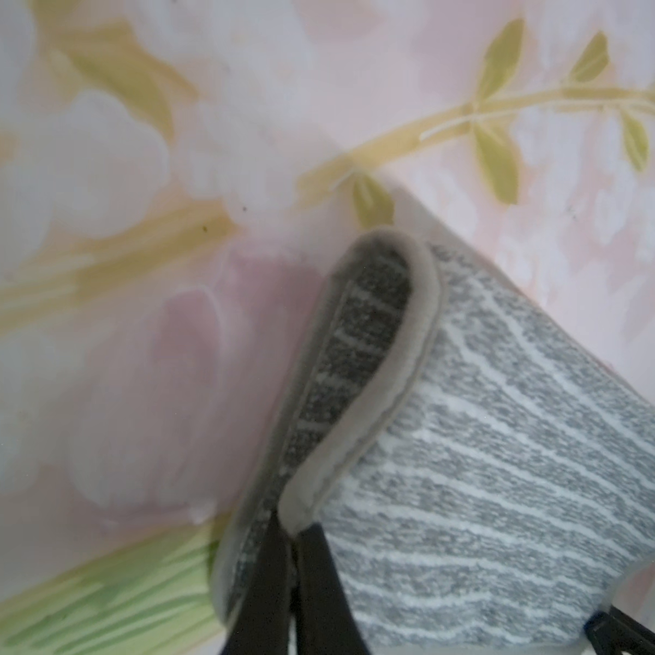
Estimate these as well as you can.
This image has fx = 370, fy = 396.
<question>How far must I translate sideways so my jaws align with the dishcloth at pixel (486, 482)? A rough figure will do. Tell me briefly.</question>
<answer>Roughly 65 millimeters right for the dishcloth at pixel (486, 482).</answer>
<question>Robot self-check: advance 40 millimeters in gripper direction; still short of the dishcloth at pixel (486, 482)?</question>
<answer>No.</answer>
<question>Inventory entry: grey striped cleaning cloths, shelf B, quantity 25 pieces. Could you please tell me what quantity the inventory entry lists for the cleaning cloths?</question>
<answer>25 pieces</answer>
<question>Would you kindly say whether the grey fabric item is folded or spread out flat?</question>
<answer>It is folded over.</answer>
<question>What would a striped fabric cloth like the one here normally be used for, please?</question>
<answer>Wiping or drying things</answer>
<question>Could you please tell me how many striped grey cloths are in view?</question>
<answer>There is one striped grey cloth in view.</answer>
